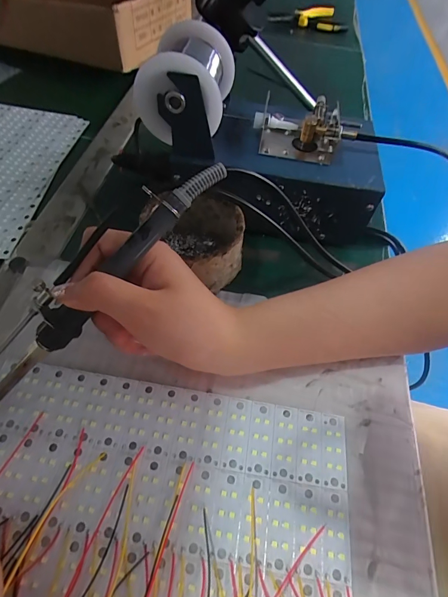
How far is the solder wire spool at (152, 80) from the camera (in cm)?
27.1
